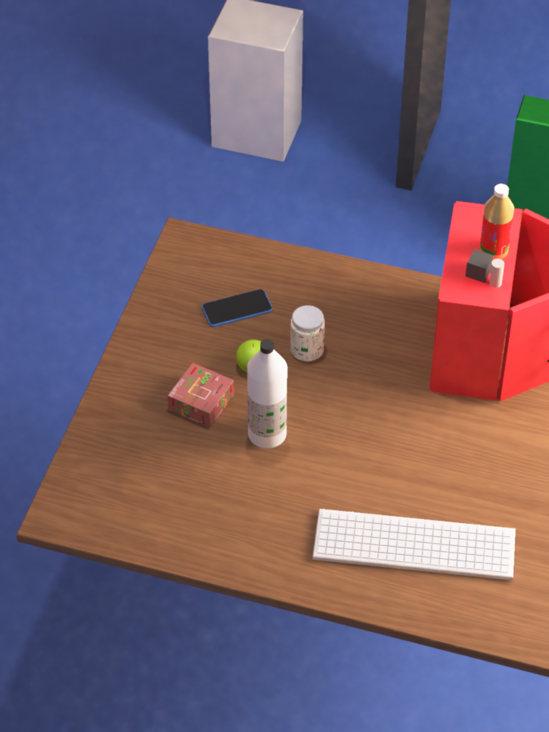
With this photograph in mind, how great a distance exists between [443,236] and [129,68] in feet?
4.360

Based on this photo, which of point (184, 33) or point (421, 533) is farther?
point (184, 33)

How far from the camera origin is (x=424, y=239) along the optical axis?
5936 mm

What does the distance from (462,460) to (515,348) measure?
0.917ft

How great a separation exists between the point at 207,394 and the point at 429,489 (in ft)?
1.830

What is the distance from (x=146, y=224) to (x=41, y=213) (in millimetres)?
346

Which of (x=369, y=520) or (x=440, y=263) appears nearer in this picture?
(x=369, y=520)

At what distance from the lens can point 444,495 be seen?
4169 mm

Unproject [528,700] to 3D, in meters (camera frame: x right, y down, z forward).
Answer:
(0.662, 0.872, 4.845)

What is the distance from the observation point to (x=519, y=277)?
446.3 cm

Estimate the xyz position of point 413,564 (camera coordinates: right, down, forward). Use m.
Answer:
(0.301, 0.430, 4.031)

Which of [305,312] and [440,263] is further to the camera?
[440,263]

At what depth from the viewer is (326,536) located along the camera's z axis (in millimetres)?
4075

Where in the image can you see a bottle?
[497, 224]

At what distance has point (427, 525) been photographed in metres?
4.096

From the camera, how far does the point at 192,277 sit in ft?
15.107

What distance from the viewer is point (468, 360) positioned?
4259 mm

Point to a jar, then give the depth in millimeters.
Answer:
(307, 333), 4347 millimeters

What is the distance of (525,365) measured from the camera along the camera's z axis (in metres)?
4.284
